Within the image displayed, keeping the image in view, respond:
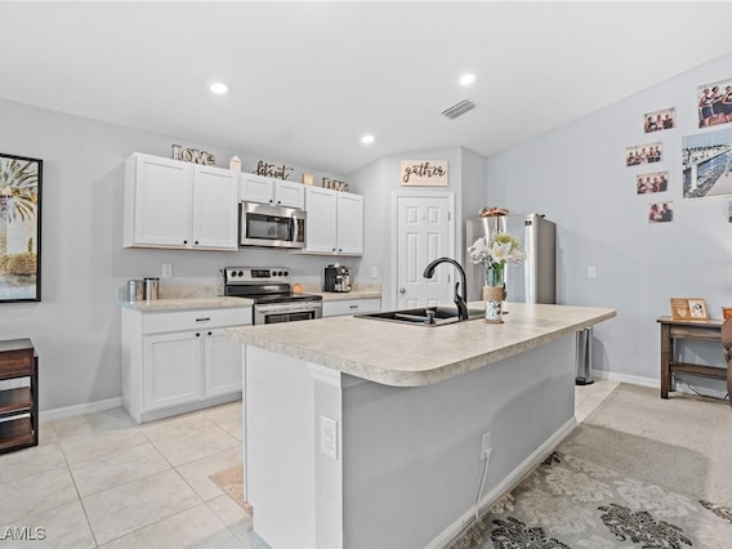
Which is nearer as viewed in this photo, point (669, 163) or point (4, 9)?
point (4, 9)

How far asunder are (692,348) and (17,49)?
19.2 ft

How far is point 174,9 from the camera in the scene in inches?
88.5

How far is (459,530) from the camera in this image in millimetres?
1711

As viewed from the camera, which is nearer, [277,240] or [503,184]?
[277,240]

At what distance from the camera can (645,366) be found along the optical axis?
407 cm

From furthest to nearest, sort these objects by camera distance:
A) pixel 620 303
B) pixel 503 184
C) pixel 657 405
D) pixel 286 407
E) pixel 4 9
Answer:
1. pixel 503 184
2. pixel 620 303
3. pixel 657 405
4. pixel 4 9
5. pixel 286 407

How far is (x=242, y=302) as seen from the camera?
3508mm

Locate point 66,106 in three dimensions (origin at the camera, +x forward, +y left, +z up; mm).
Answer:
(3047, 2312, 1300)

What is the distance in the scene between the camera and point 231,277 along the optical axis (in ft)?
13.1

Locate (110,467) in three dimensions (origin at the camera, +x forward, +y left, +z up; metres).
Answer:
(2.34, 1.51, -1.14)

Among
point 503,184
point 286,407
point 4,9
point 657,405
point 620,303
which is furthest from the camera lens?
point 503,184

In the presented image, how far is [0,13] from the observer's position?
216 cm

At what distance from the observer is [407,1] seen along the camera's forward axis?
244 cm

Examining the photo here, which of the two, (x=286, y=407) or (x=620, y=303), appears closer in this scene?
(x=286, y=407)

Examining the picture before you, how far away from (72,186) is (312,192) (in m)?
2.17

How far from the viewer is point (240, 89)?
3.08m

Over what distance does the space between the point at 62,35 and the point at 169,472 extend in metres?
2.65

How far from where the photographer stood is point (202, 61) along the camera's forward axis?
269 cm

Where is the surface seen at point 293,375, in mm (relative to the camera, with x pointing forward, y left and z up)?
(1506, 278, -387)

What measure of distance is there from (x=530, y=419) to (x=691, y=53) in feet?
11.9

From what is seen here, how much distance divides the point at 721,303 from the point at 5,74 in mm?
6022

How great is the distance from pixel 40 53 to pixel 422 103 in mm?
2843
